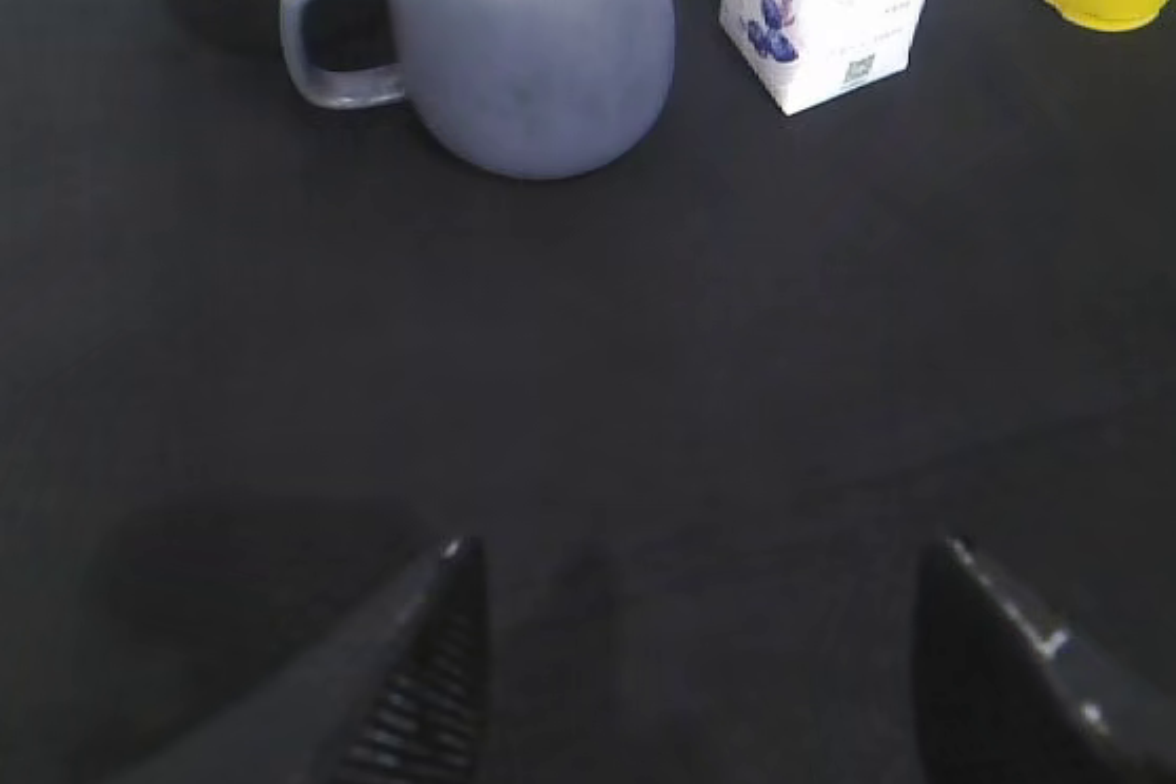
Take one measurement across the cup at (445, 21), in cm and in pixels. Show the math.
True span ≈ 11.7 cm
Endpoints: (279, 21), (675, 21)
Span in pixels = 675 - 279 = 396 px
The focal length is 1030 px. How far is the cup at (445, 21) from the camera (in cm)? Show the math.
Distance = focal length × true span / span in pixels = 1030 × 11.7 / 396 = 30.4 cm
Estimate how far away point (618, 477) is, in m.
0.29
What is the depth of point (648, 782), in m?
0.25
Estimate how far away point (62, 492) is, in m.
0.28
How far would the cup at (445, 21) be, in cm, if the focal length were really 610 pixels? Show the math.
Distance = focal length × true span / span in pixels = 610 × 11.7 / 396 = 18.0 cm
